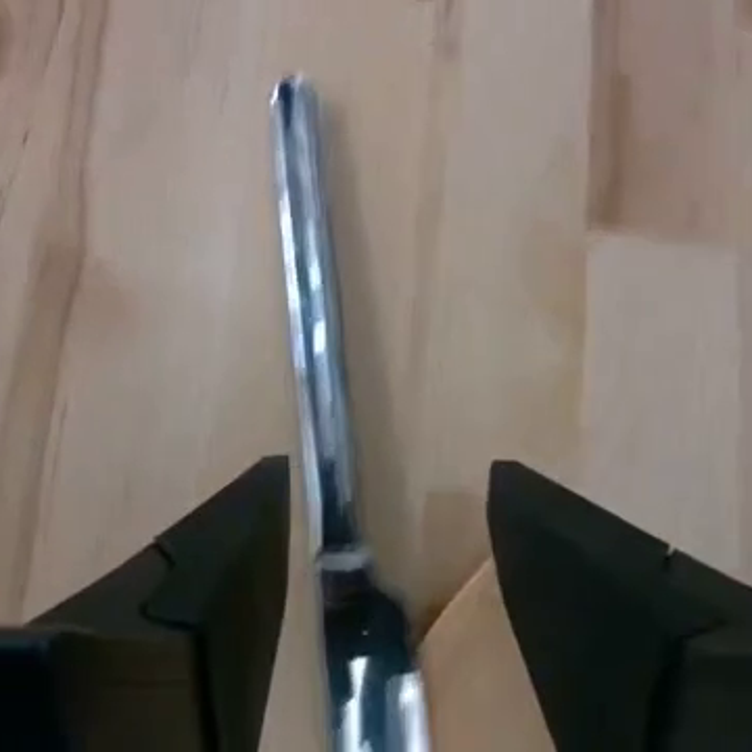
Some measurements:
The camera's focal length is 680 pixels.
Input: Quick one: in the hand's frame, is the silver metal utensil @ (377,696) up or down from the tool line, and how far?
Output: The gripper should go 0.054 metres down.
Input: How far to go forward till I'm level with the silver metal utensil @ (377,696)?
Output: Around 0.013 metres forward.
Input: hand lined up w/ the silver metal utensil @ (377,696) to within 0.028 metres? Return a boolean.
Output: false
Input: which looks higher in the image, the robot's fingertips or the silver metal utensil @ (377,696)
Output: The robot's fingertips are higher in the image.
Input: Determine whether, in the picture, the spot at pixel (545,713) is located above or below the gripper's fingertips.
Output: In the picture, the spot at pixel (545,713) is below the gripper's fingertips.
